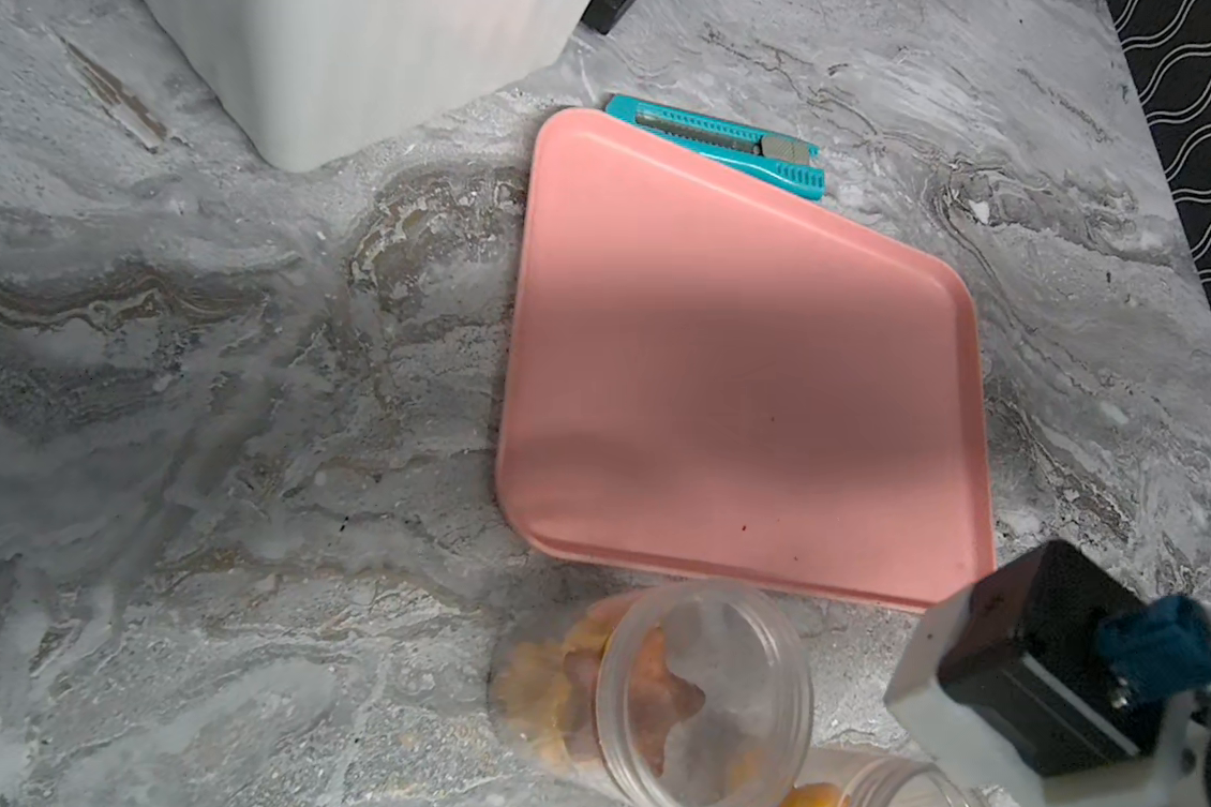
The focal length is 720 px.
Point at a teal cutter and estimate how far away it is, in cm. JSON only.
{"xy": [768, 154], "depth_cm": 42.5}
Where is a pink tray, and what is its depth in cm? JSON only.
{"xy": [739, 414], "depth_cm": 38.2}
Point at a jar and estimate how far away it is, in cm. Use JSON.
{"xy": [654, 695], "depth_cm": 19.8}
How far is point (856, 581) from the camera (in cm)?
39.4
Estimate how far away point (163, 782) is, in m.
0.240
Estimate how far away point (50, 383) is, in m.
0.250
